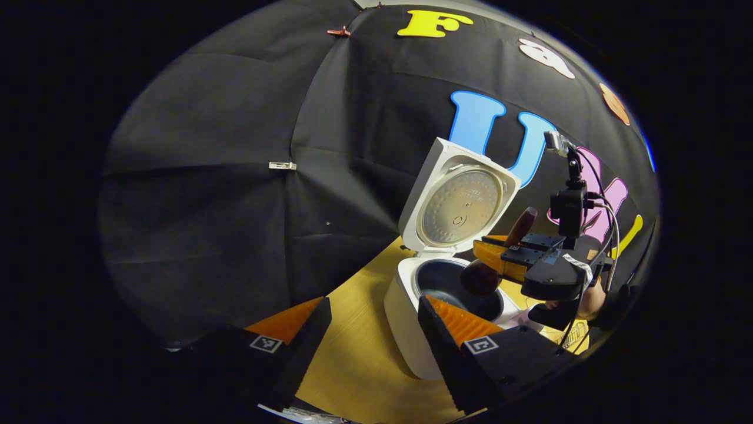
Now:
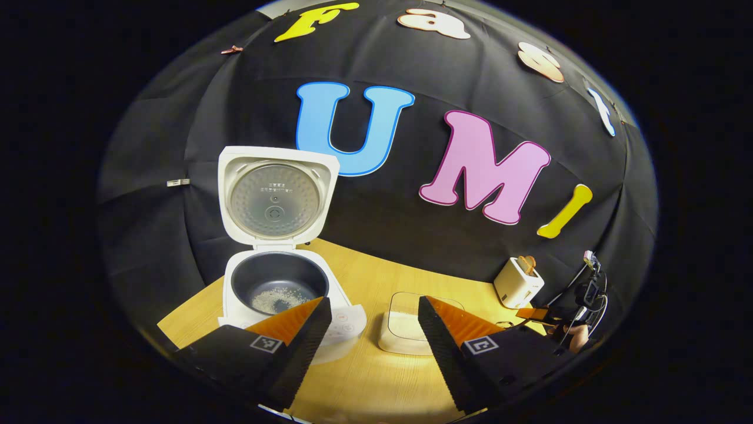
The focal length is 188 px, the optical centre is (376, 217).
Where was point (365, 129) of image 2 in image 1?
[517, 149]
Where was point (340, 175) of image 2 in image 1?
hidden
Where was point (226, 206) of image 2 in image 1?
[422, 205]
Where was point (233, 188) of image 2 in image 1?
[439, 188]
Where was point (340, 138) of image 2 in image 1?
[494, 153]
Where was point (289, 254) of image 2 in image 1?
[455, 263]
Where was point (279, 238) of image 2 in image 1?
[444, 246]
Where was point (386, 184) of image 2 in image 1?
[526, 202]
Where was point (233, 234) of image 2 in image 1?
[407, 236]
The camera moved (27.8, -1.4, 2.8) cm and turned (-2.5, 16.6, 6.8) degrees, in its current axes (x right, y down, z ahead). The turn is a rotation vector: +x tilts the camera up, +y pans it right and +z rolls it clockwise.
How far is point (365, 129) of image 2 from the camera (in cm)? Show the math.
Same point in image 1: (517, 149)
Lens distortion: too large to triangulate
Estimated depth ~ 44.6 cm
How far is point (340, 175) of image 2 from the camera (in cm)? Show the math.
Same point in image 1: hidden, so can't triangulate
Estimated depth ~ 53.2 cm
